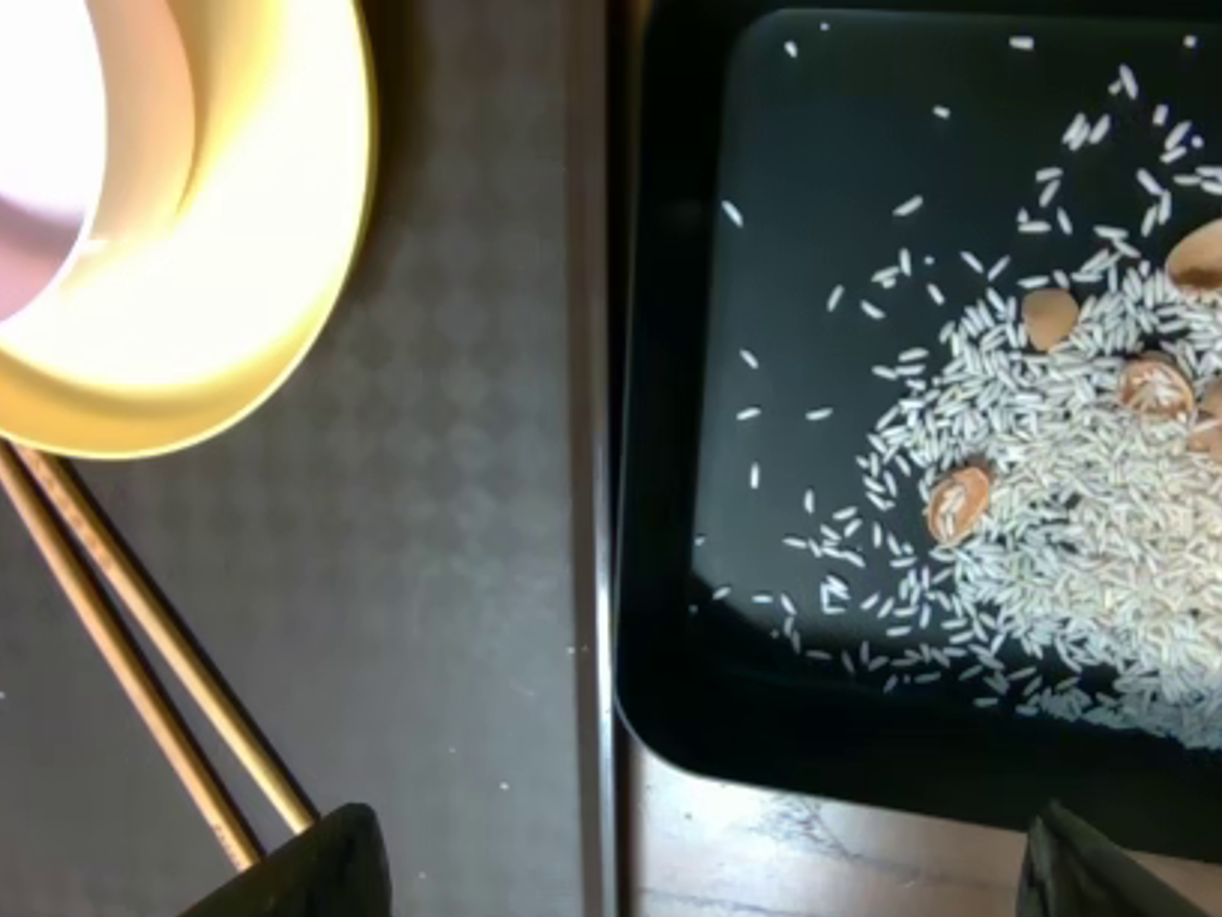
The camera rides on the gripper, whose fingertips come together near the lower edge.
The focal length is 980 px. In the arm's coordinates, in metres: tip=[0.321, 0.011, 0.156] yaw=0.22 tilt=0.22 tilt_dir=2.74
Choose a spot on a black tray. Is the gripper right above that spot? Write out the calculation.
Black tray: pixel (810, 133)
Where the gripper would land: (808, 483)
Error right in the image ~ -0.003 m
Error up in the image ~ 0.084 m
Image right, in the arm's axes = (cos(yaw), sin(yaw)) = (cos(0.22), sin(0.22)) = (0.976, 0.218)
Image up, in the arm's axes = (-sin(yaw), cos(yaw)) = (-0.218, 0.976)
Move = error right * image right + error up * image up = -0.003 * (0.976, 0.218) + 0.084 * (-0.218, 0.976) = (-0.021, 0.081) m
New position = tip + move = (0.321, 0.011) + (-0.021, 0.081) = (0.300, 0.092) m
Length of the move = sqrt((-0.021)**2 + 0.081**2) = 0.084 m
Lined up (within 0.02 m)? 0.084 >= 0.02, so no
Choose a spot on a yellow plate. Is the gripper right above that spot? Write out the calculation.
Yellow plate: pixel (145, 358)
Where the gripper would land: (808, 483)
Error right in the image ~ -0.187 m
Error up in the image ~ 0.028 m
Image right, in the arm's axes = (cos(yaw), sin(yaw)) = (cos(0.22), sin(0.22)) = (0.976, 0.218)
Image up, in the arm's axes = (-sin(yaw), cos(yaw)) = (-0.218, 0.976)
Move = error right * image right + error up * image up = -0.187 * (0.976, 0.218) + 0.028 * (-0.218, 0.976) = (-0.189, -0.013) m
New position = tip + move = (0.321, 0.011) + (-0.189, -0.013) = (0.132, -0.002) m
Length of the move = sqrt((-0.189)**2 + (-0.013)**2) = 0.189 m
Lined up (within 0.02 m)? 0.189 >= 0.02, so no
